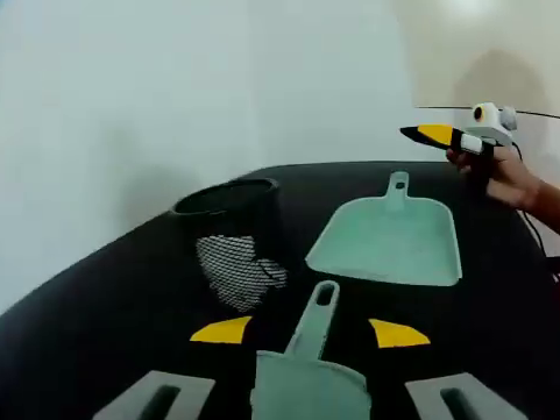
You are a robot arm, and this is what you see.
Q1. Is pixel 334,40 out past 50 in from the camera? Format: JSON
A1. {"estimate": false}

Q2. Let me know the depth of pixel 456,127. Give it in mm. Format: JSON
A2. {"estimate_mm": 494}

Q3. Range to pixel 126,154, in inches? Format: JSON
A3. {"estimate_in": 18}

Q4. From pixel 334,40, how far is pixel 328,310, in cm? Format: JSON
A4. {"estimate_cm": 69}

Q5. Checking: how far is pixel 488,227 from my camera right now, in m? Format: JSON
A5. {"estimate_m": 0.22}

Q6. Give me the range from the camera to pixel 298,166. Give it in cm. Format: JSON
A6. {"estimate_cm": 73}

